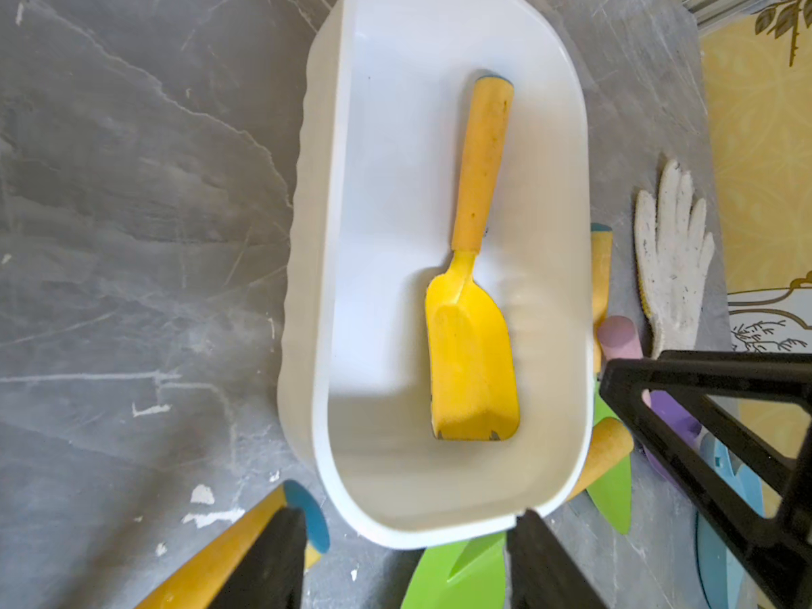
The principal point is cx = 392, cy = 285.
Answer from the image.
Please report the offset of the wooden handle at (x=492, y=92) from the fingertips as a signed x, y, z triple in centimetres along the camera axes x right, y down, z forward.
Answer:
(5.7, -15.5, 17.7)
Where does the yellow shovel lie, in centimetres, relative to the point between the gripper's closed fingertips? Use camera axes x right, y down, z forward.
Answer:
(4.3, 0.5, 15.5)
